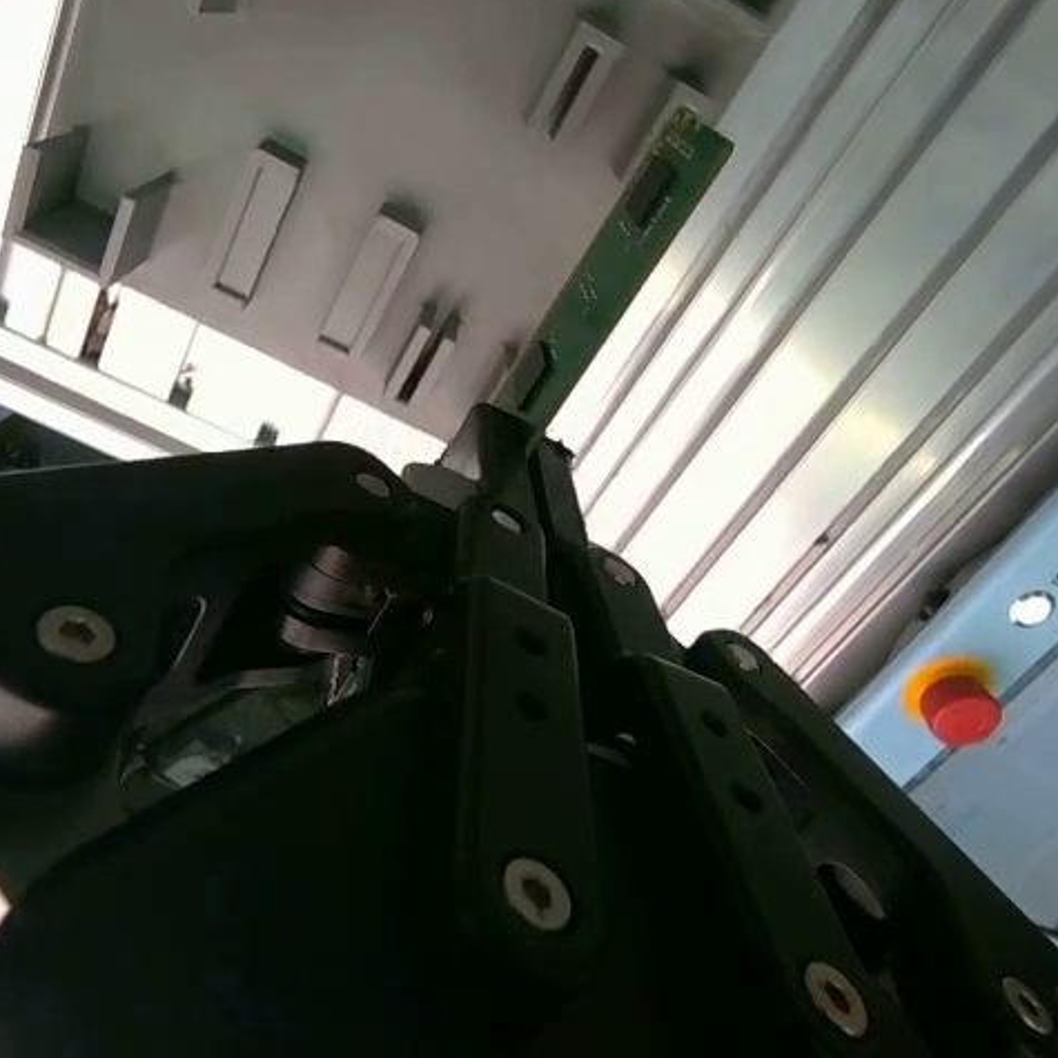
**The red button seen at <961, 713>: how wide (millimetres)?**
28 mm.

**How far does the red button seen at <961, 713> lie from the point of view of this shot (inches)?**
14.2 in.

